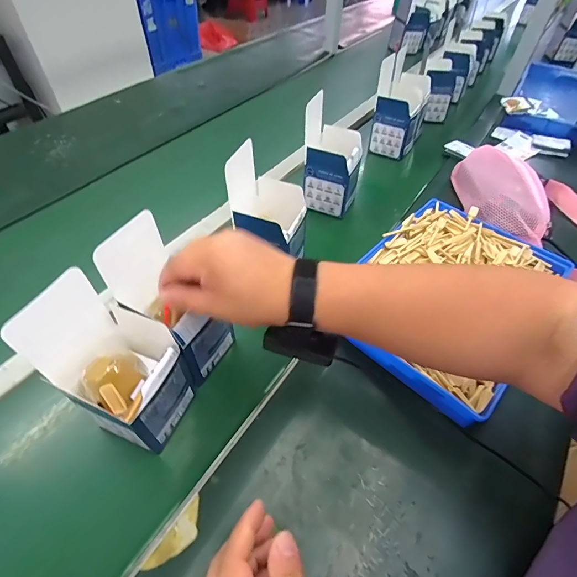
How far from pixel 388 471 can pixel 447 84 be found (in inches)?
34.80

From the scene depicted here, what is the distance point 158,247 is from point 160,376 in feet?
0.475

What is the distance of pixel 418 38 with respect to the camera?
115.0cm

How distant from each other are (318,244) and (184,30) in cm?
206.8

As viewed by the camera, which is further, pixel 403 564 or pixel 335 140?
pixel 335 140

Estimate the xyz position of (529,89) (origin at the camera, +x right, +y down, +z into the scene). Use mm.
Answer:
(721, -594, 1047)

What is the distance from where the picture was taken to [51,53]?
5.266ft

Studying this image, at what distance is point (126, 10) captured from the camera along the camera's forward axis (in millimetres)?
1754

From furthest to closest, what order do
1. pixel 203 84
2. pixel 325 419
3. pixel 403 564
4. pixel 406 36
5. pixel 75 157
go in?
pixel 406 36, pixel 203 84, pixel 75 157, pixel 325 419, pixel 403 564

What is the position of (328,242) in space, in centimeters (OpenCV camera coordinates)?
(7.9, -9.0, 69.4)

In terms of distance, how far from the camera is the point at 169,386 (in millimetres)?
353

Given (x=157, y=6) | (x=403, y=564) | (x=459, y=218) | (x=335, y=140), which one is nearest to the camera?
(x=403, y=564)

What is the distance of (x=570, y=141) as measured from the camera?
78.7cm

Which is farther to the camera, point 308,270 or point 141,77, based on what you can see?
point 141,77

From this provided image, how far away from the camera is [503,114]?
834mm

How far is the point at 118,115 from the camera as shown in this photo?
0.868 metres

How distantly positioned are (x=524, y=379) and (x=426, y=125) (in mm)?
812

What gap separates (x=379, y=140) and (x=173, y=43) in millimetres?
1892

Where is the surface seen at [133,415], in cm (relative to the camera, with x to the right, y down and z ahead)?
(-13.8, 11.3, 31.1)

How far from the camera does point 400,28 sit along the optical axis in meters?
1.138

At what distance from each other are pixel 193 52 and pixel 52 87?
0.885 meters

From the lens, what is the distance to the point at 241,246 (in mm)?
296

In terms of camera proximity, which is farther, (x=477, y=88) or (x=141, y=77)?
(x=141, y=77)
